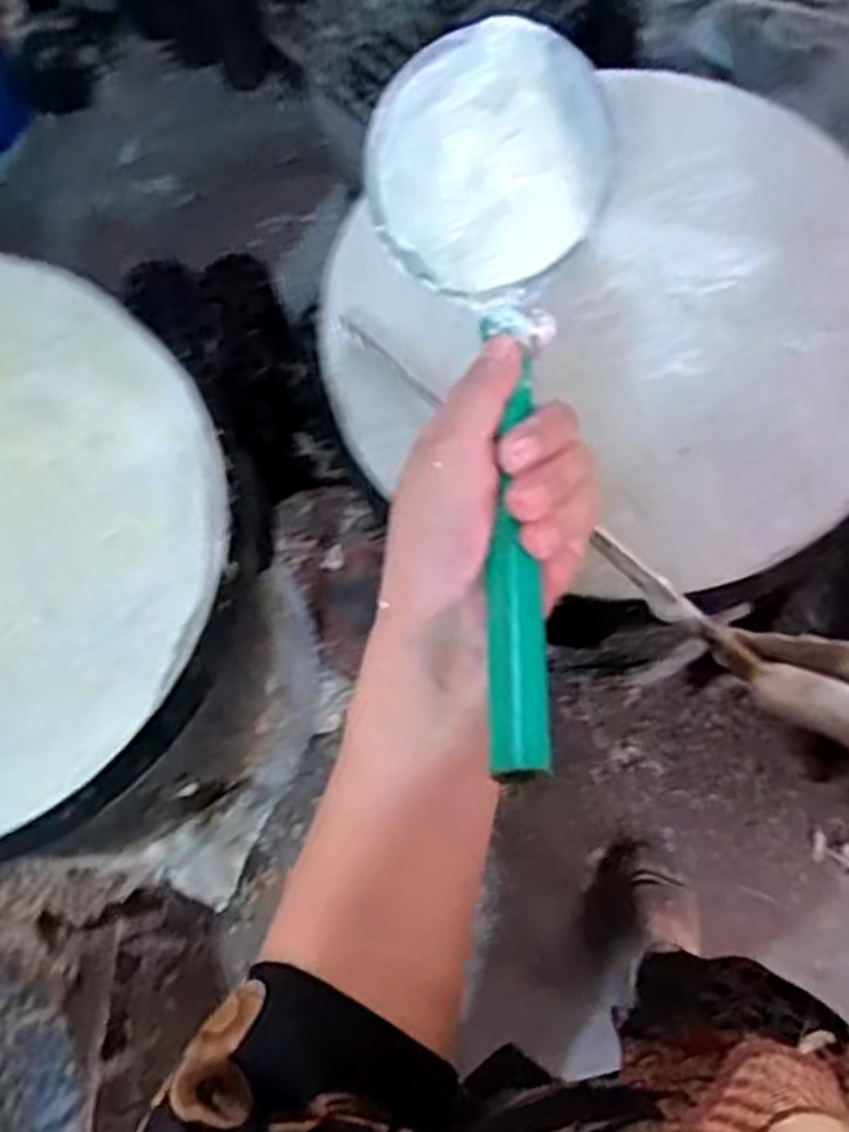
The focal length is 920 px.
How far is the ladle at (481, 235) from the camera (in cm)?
35.9
